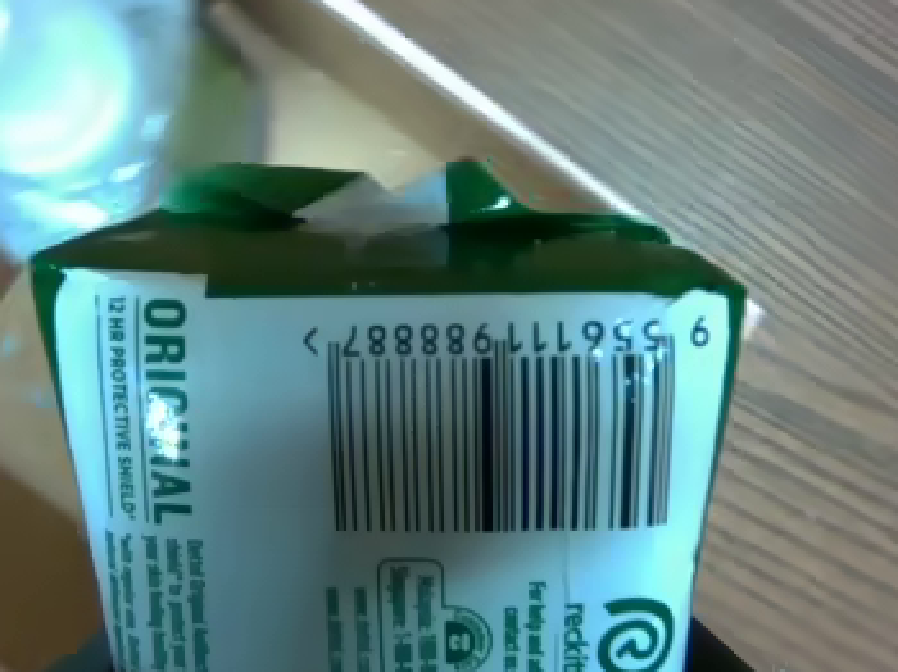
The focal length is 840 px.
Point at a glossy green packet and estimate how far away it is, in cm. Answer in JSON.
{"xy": [406, 465], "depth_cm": 6.3}
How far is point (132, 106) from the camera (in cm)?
17.6
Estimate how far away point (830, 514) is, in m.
0.30
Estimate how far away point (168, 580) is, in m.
0.07
